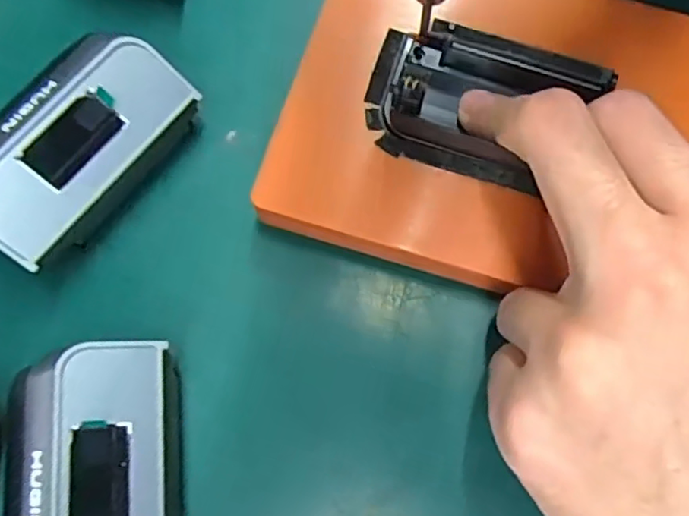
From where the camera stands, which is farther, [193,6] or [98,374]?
[193,6]

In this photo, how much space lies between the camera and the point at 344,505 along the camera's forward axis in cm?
17.8

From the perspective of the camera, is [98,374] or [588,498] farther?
[98,374]

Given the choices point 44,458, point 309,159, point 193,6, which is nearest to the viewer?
point 44,458

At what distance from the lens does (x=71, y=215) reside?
0.185m

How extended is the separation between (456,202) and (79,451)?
0.420 ft

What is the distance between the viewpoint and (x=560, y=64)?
0.197 m

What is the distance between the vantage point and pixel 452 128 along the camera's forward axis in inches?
7.57

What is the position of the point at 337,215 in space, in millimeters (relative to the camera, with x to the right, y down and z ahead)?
(-2, -13, 184)

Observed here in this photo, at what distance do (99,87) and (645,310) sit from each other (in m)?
0.165

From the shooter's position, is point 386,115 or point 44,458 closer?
point 44,458

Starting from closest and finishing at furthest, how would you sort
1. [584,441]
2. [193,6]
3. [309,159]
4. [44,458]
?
1. [584,441]
2. [44,458]
3. [309,159]
4. [193,6]

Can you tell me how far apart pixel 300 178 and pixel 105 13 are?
10.7 cm

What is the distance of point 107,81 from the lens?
0.618 ft

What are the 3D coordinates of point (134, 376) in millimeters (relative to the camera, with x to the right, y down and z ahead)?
(-59, 34, 169)

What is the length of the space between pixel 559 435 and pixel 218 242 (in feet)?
0.410

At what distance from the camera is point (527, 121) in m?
0.146

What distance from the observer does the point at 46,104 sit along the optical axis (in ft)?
0.601

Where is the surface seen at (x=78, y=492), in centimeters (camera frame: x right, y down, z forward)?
(-6.9, 6.1, 15.6)

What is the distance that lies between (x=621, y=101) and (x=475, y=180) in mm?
50

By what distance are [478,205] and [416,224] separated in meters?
0.020

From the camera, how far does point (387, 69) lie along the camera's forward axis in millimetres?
198

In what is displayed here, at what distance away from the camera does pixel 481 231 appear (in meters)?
0.181
